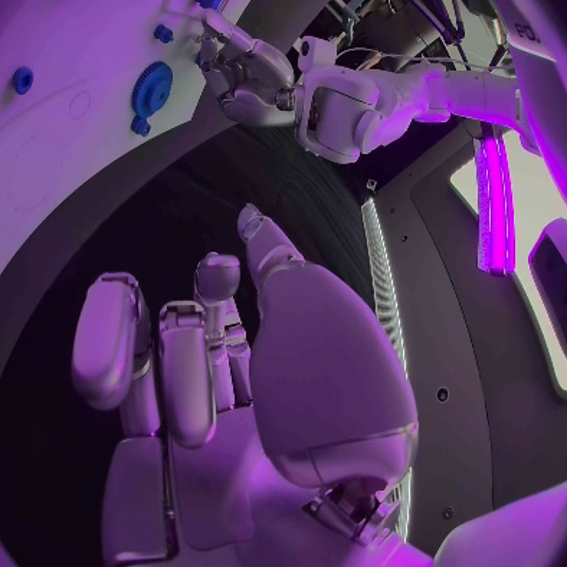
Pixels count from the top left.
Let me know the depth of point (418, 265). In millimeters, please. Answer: 1749 mm.
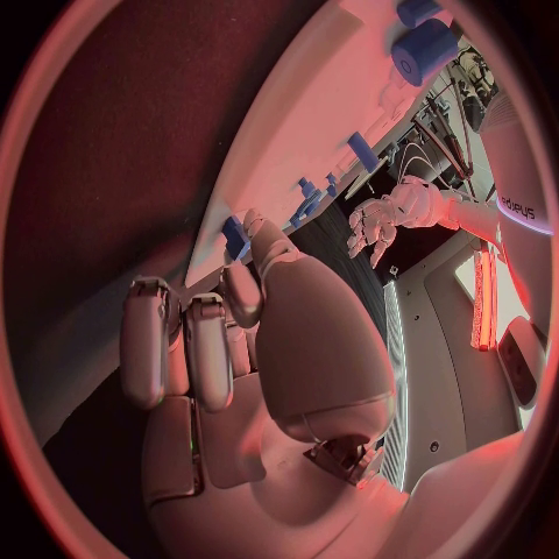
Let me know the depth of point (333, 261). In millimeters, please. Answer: 1542 mm.
